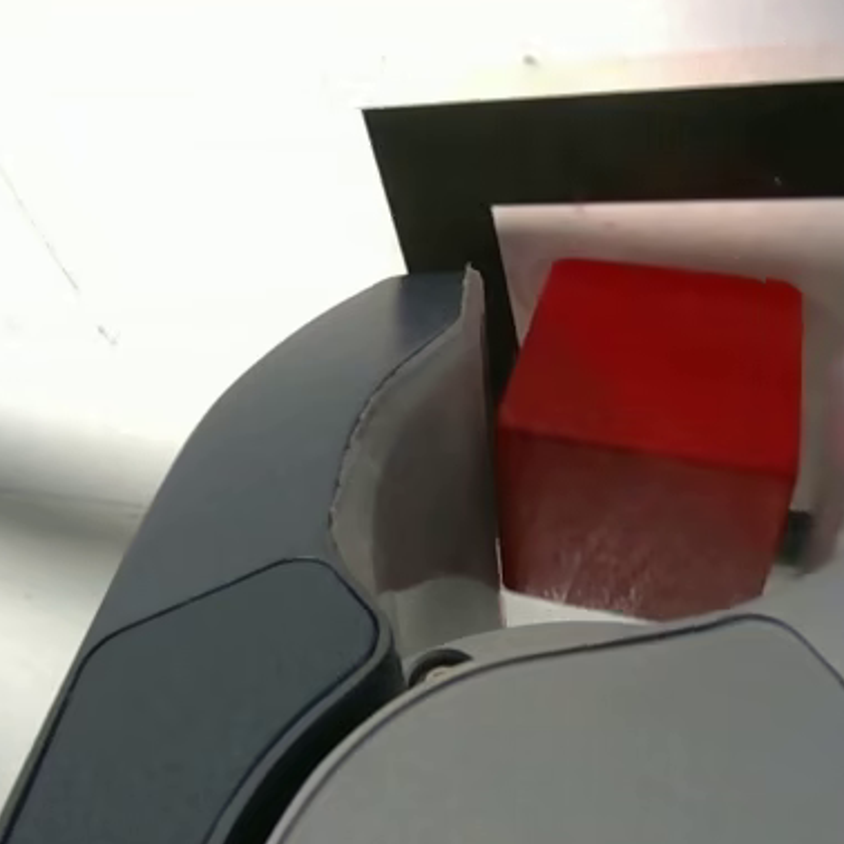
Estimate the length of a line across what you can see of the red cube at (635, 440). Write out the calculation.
Actual size ~ 3.9 cm
Edges: (498, 425), (797, 458)
Size in the image = sqrt((797 - 498)**2 + (458 - 425)**2) = 301 px
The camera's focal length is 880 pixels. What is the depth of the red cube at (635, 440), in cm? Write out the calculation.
Depth = focal length * actual size / size in the image = 880 * 3.9 / 301 = 11.4 cm
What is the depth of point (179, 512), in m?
0.083
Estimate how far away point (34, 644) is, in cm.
32.9
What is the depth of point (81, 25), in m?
0.141
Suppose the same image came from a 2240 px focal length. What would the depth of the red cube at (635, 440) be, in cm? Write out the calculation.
Depth = focal length * actual size / size in the image = 2240 * 3.9 / 301 = 29.0 cm
